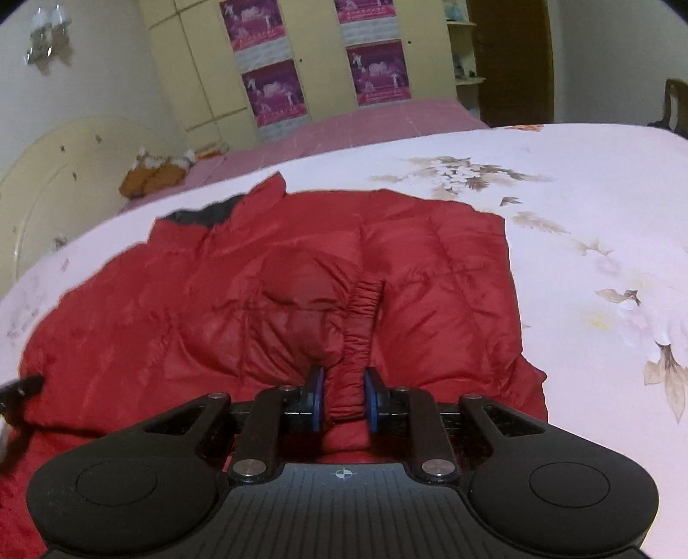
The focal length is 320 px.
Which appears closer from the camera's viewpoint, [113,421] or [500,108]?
[113,421]

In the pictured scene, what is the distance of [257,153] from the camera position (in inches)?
58.51

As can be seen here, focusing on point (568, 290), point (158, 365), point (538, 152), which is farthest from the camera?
point (538, 152)

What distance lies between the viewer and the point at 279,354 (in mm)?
143

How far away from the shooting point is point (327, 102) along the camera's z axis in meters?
1.864

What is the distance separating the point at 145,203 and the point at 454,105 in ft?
5.329

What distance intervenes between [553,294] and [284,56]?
215.7 cm

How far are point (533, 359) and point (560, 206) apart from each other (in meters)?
0.184

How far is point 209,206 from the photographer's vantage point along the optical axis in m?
0.370

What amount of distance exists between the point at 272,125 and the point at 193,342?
2201mm

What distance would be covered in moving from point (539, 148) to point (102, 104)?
188.1 centimetres

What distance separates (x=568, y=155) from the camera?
0.328m

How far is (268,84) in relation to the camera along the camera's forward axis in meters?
1.748

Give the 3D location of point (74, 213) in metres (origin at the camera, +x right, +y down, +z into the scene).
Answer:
(-1.179, -0.354, 0.992)

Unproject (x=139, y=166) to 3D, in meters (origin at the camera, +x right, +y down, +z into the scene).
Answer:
(-1.109, -0.687, 1.370)

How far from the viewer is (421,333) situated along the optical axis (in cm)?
16.2

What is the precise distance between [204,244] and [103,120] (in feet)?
5.262

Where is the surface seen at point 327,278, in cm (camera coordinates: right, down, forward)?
(-1.0, -0.8, 15.8)

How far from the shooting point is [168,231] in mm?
330

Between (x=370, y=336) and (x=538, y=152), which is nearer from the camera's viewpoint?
(x=370, y=336)

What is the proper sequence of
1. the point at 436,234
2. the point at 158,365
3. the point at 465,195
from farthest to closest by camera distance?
the point at 465,195
the point at 436,234
the point at 158,365

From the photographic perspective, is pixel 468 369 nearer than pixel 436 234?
Yes

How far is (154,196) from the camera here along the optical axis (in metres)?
1.329
